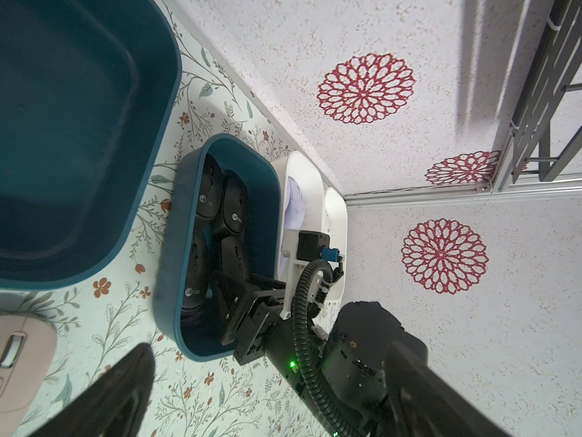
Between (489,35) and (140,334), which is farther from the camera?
(489,35)

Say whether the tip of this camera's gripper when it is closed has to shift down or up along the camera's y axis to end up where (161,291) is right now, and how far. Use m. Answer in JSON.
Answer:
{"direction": "down", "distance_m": 0.026}

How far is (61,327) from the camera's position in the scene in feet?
0.647

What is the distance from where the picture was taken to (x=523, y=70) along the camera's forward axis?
0.411 meters

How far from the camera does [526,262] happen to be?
2.246 feet

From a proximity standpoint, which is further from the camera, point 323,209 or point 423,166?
point 423,166

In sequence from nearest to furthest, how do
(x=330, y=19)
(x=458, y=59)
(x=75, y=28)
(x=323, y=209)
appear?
(x=75, y=28)
(x=330, y=19)
(x=458, y=59)
(x=323, y=209)

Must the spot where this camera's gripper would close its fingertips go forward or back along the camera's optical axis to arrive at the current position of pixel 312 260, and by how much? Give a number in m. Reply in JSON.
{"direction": "forward", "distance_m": 0.156}

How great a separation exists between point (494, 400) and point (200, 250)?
0.811 meters

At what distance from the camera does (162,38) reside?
0.233 metres

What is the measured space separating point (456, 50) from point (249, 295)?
44.7 centimetres

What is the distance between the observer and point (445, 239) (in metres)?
0.778

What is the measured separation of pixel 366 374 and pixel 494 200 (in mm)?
795

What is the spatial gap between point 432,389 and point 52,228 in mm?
279

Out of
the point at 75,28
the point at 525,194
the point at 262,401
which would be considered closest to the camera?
the point at 75,28

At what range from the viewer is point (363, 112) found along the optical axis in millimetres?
521

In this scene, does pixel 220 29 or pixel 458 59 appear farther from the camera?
pixel 458 59

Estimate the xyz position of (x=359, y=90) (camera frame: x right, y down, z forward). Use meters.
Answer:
(0.126, -0.225, 0.467)

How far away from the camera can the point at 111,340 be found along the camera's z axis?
230 millimetres

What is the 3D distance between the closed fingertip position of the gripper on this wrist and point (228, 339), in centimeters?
18.4

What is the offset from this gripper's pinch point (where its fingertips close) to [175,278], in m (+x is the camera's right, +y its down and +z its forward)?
(-0.114, 0.009, 0.151)

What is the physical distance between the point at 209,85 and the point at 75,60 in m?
0.169

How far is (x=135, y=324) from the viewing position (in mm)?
250

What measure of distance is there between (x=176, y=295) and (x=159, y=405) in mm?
186

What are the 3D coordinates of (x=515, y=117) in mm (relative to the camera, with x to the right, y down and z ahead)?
(399, -168, 466)

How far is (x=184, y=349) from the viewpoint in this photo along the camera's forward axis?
234mm

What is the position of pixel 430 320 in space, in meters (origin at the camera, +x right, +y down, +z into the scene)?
(0.406, 0.280, 0.749)
